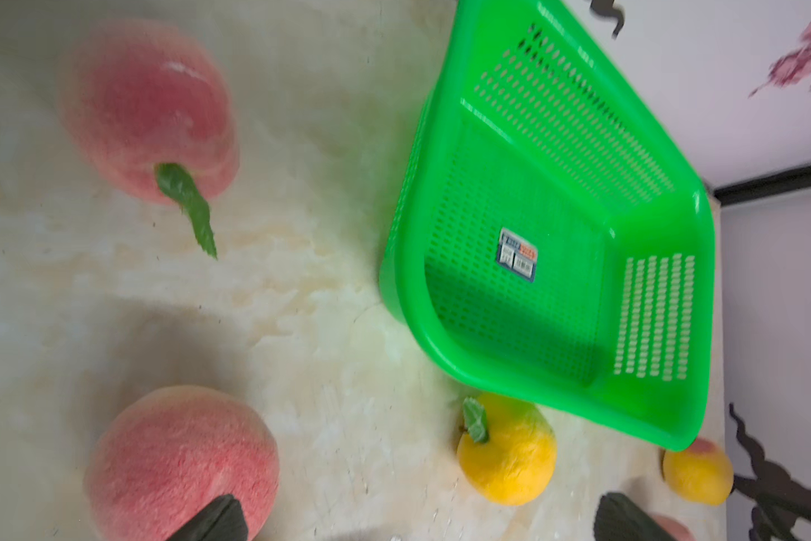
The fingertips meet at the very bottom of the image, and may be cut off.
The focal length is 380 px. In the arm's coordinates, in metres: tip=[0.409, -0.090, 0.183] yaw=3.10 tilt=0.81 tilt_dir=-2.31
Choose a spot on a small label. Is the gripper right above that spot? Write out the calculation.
Small label: at (517, 254)
Going straight down, the gripper lands at: (264, 424)
Error right in the picture ≈ 0.223 m
Error up in the picture ≈ 0.129 m
Picture right, in the arm's axes = (cos(yaw), sin(yaw)) = (cos(3.10), sin(3.10)) = (-0.999, 0.042)
Picture up, in the arm's axes = (-sin(yaw), cos(yaw)) = (-0.042, -0.999)
Move = error right · picture right + error up · picture up = 0.223 · (-0.999, 0.042) + 0.129 · (-0.042, -0.999) = (-0.228, -0.120) m
Target = tip + move = (0.409, -0.090) + (-0.228, -0.120) = (0.181, -0.210) m
Length of the move = √((-0.228)² + (-0.120)²) = 0.258 m
Lined up (within 0.02 m)? 0.258 ≥ 0.02, so no
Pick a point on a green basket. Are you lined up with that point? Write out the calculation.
Green basket: at (550, 250)
Going straight down, the gripper lands at: (264, 424)
Error right in the picture ≈ 0.274 m
Error up in the picture ≈ 0.142 m
Picture right, in the arm's axes = (cos(yaw), sin(yaw)) = (cos(3.10), sin(3.10)) = (-0.999, 0.042)
Picture up, in the arm's axes = (-sin(yaw), cos(yaw)) = (-0.042, -0.999)
Move = error right · picture right + error up · picture up = 0.274 · (-0.999, 0.042) + 0.142 · (-0.042, -0.999) = (-0.280, -0.130) m
Target = tip + move = (0.409, -0.090) + (-0.280, -0.130) = (0.129, -0.220) m
Length of the move = √((-0.280)² + (-0.130)²) = 0.309 m
Lined up (within 0.02 m)? 0.309 ≥ 0.02, so no
